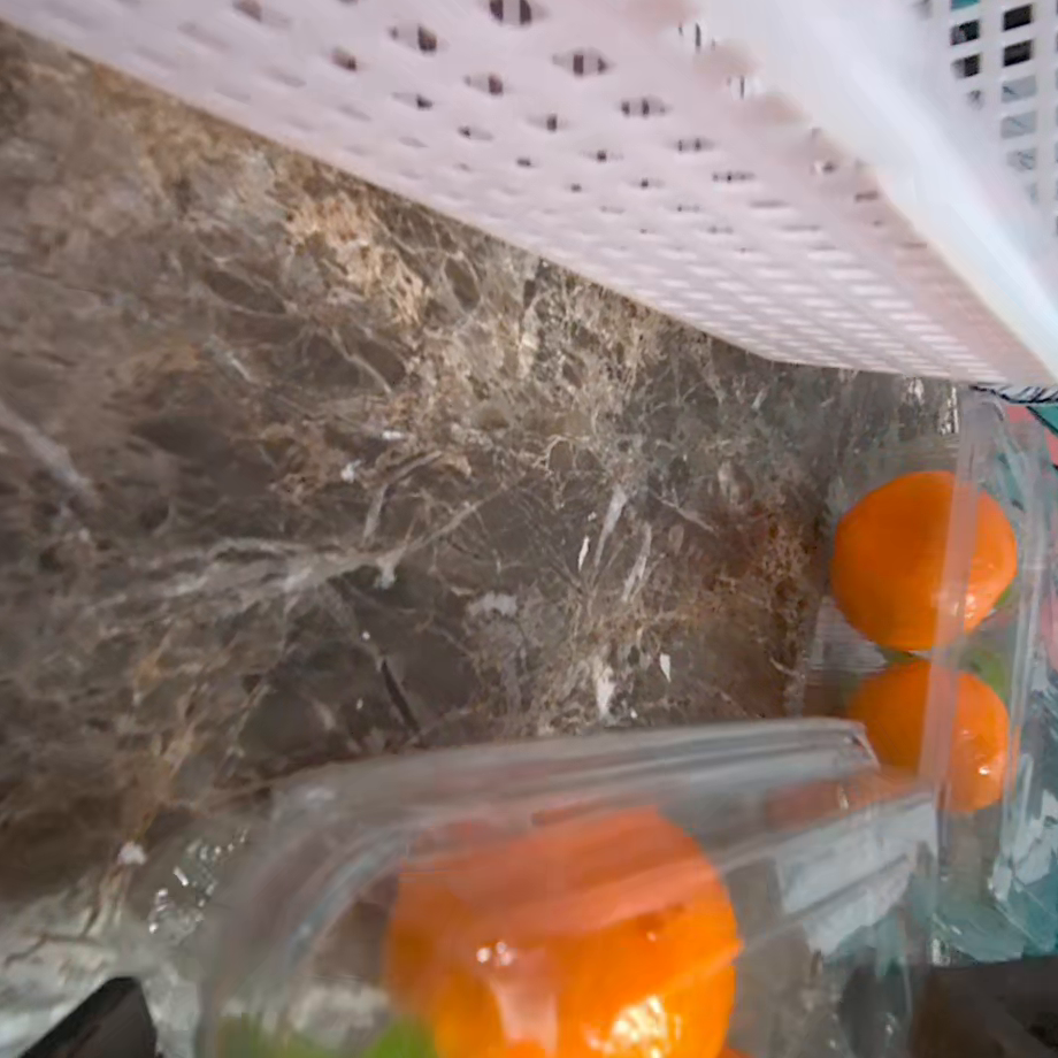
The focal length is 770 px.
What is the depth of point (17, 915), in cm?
10.7
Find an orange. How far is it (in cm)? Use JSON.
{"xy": [894, 585], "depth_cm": 28.0}
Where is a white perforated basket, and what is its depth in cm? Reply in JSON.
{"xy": [664, 92], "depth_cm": 8.9}
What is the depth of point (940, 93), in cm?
7.2
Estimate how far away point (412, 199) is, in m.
0.156
